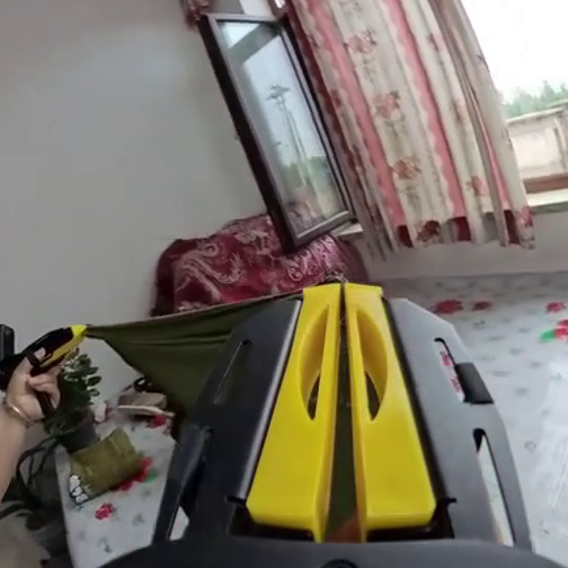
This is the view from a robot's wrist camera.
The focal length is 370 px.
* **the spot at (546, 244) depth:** 1.72 m
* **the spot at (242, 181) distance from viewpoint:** 2.94 m
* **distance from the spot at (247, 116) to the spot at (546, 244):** 1.99 m
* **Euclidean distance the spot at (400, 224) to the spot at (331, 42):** 1.27 m
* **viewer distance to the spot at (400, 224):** 2.33 m
